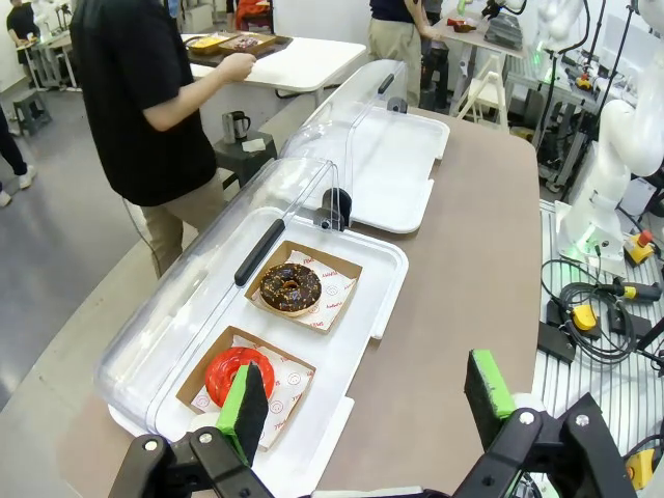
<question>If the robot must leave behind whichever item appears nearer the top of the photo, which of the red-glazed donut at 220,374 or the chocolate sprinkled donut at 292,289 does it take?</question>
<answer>The red-glazed donut.</answer>
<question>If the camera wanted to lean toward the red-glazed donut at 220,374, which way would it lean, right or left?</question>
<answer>Left.</answer>
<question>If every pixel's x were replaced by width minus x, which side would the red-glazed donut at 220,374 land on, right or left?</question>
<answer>Right.</answer>
